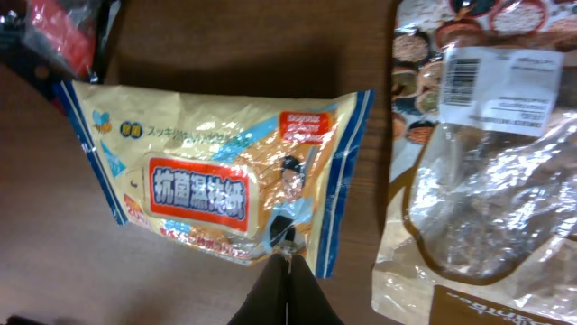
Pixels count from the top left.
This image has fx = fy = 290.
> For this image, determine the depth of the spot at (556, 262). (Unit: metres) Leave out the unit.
0.158
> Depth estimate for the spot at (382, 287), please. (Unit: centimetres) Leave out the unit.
22.6
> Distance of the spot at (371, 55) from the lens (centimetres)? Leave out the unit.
17.5
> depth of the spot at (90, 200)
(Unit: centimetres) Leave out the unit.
30.9
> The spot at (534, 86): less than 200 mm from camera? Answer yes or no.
Yes
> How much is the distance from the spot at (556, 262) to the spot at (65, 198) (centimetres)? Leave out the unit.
42.5
